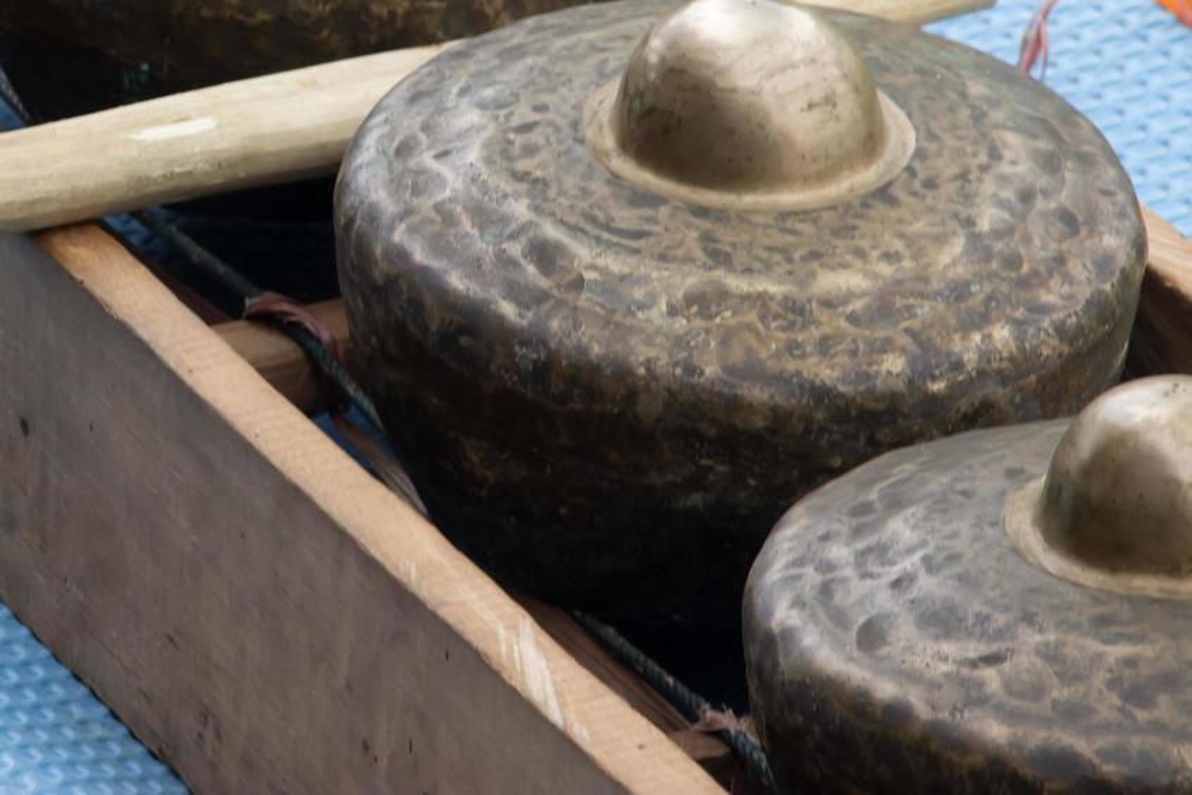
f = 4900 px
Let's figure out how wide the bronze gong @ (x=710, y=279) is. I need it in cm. Probably around 19.5 cm.
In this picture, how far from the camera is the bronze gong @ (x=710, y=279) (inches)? The bronze gong @ (x=710, y=279) sits about 46.2 in away.
